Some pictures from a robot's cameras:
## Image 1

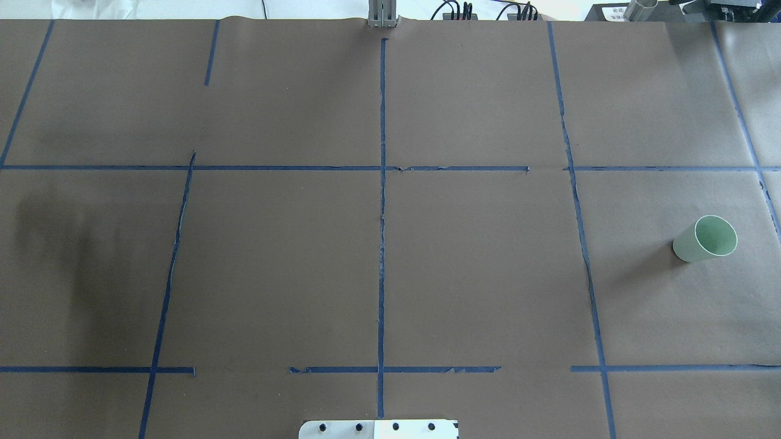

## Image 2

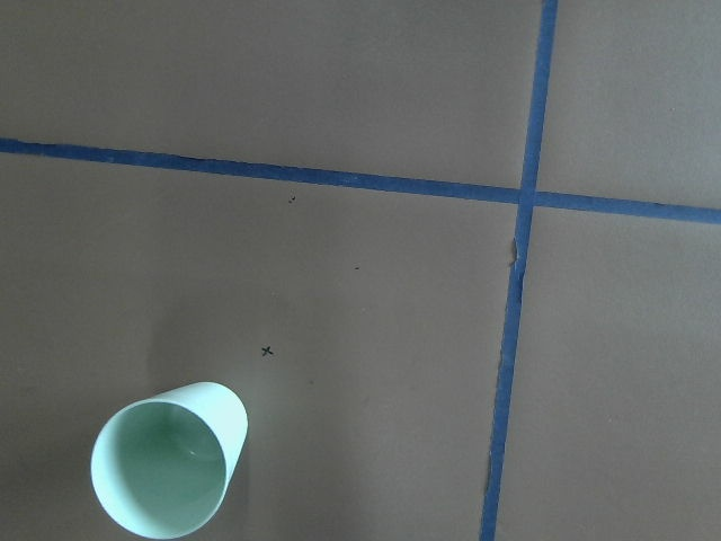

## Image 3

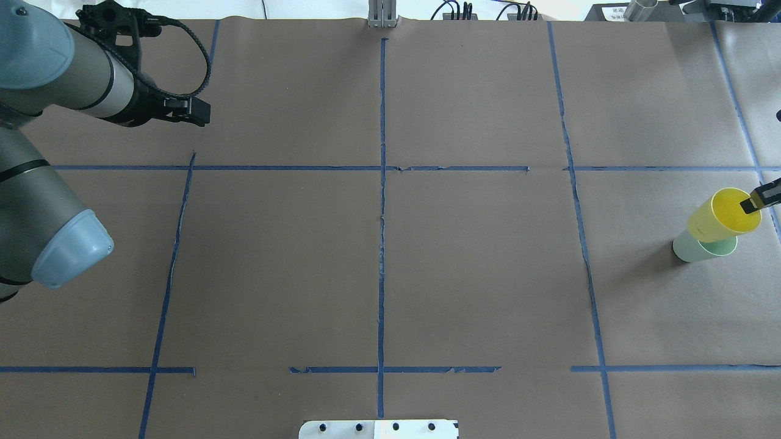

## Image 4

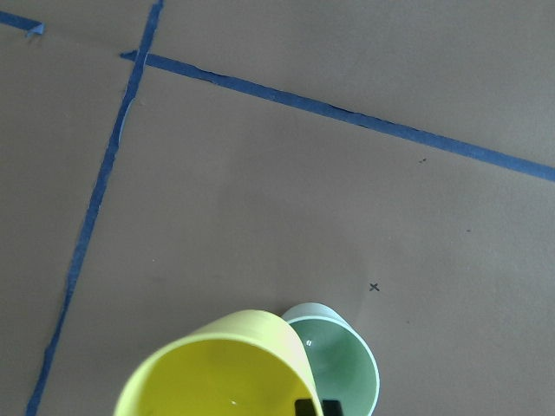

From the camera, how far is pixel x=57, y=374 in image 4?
13.0 inches
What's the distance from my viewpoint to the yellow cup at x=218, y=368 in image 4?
7.9 inches
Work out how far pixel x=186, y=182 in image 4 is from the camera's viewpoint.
12.8 inches
